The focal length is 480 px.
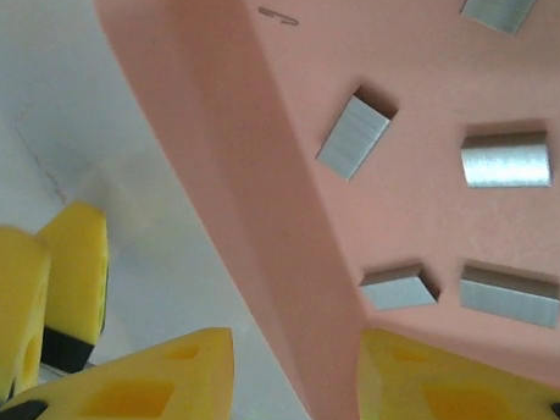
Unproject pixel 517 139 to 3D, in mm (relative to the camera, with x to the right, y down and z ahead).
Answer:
(58, -17, 115)

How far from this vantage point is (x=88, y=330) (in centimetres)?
22.2

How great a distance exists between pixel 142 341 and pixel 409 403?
29.6 centimetres

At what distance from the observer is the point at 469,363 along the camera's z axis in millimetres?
75

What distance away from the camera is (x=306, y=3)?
122 millimetres

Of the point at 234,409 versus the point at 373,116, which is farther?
the point at 234,409

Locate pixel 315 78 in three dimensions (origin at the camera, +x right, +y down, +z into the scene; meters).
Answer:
(0.010, -0.037, 0.134)

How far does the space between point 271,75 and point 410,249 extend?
71 mm

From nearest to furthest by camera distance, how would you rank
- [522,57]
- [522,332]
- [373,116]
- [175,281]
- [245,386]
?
[522,57]
[373,116]
[522,332]
[175,281]
[245,386]

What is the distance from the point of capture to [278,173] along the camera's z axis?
15.2 cm

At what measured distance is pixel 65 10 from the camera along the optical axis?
170 millimetres

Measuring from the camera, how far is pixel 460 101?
0.12 meters

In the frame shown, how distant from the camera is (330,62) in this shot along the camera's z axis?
5.08 inches

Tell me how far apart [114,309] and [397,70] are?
26.6 centimetres

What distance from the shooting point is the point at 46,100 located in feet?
0.69

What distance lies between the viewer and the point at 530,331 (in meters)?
0.15

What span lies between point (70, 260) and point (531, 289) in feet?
0.60

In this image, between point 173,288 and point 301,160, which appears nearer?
point 301,160

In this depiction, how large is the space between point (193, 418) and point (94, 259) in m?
0.17

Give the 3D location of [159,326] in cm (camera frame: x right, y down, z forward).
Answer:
(-7.5, 7.2, 30.3)

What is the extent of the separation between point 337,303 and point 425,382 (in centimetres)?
10.6

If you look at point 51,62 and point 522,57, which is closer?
point 522,57

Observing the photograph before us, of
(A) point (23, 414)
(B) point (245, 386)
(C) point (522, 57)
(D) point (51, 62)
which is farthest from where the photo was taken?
(B) point (245, 386)
